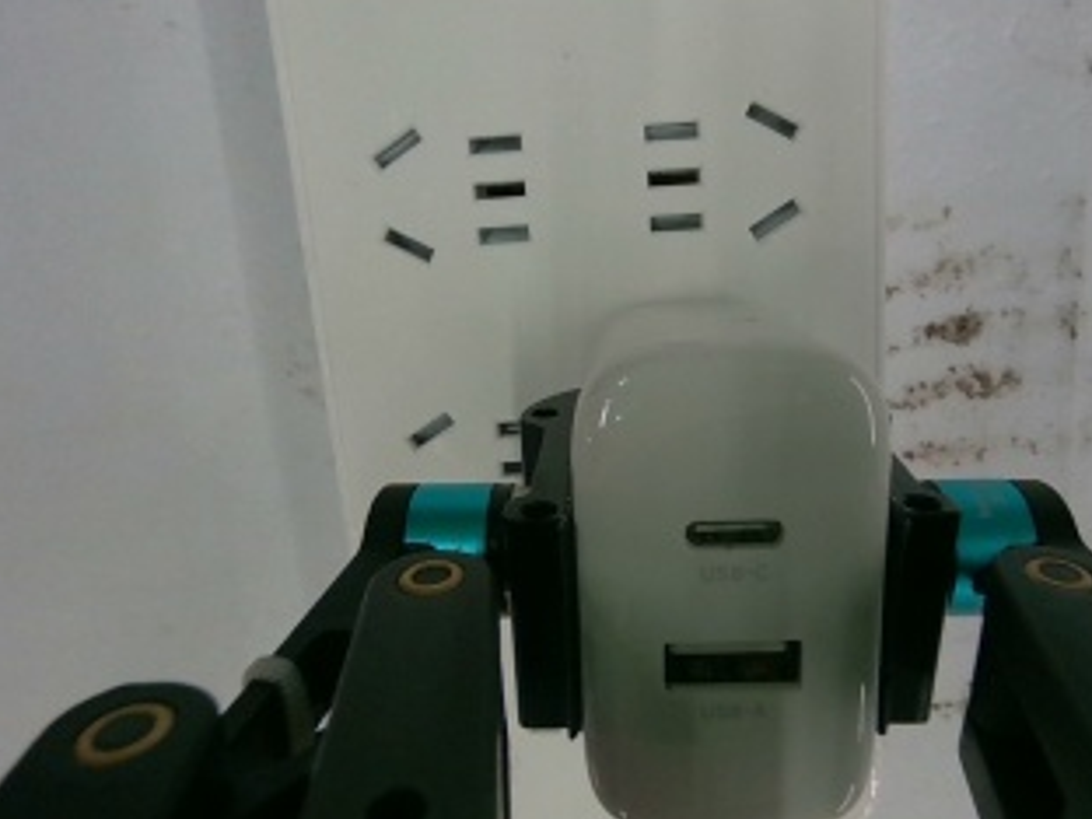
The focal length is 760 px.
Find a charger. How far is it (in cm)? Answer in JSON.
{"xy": [733, 586], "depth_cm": 7.8}
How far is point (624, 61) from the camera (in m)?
0.105
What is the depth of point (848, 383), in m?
0.074
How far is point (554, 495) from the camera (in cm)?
8.2
